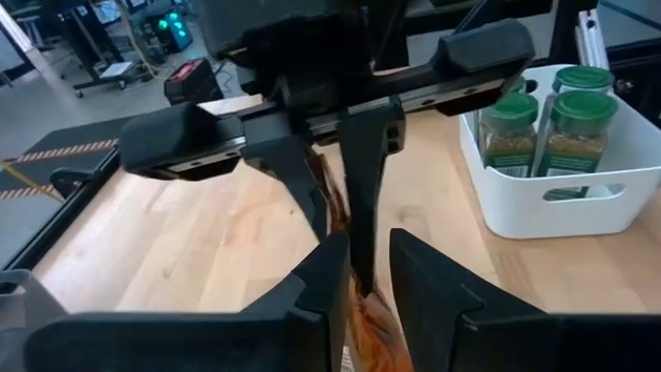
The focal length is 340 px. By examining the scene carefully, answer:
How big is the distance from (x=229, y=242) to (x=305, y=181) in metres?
0.272

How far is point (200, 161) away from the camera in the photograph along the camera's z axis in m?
0.179

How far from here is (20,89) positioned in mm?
4876

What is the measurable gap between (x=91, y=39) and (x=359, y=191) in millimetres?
5181

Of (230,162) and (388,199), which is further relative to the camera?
(388,199)

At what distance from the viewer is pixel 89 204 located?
51.8 cm

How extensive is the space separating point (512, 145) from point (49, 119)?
15.333 feet

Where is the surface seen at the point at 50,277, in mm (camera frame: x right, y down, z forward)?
(-335, 110, 406)

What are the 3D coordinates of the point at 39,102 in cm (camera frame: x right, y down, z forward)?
(-360.5, -103.3, 422.2)

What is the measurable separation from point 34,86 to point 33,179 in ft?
10.638

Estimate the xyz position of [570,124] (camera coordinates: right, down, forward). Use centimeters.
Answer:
(19.1, -4.9, 26.7)

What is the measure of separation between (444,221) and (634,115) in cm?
18.9

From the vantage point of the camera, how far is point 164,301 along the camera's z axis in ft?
1.132

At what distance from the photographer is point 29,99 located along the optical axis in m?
4.392

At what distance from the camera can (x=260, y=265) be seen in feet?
1.167

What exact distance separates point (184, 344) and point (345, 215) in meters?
0.121

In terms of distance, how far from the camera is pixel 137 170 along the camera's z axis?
0.158m

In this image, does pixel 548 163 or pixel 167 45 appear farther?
pixel 167 45

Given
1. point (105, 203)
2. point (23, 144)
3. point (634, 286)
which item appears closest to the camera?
point (634, 286)

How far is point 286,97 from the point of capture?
15.0 centimetres

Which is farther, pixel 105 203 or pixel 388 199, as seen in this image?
pixel 105 203

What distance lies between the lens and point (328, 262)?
0.079m

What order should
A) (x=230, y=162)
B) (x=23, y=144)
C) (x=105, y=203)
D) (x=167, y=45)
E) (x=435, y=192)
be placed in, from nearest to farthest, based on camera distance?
(x=230, y=162), (x=435, y=192), (x=105, y=203), (x=23, y=144), (x=167, y=45)
